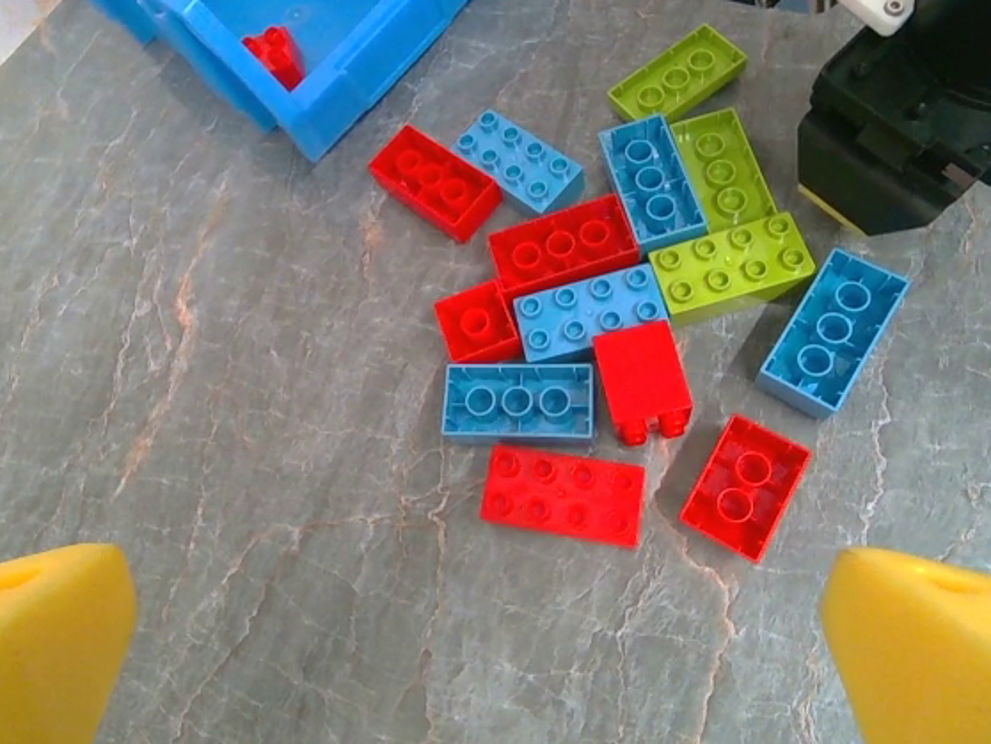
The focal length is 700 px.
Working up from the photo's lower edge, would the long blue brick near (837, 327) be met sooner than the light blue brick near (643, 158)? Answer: yes
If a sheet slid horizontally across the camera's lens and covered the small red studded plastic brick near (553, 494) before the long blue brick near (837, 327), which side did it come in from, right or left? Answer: left
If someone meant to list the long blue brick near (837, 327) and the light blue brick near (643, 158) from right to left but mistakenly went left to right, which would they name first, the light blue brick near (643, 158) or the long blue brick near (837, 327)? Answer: the light blue brick
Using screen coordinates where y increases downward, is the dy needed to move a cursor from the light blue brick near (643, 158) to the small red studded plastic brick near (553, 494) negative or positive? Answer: positive
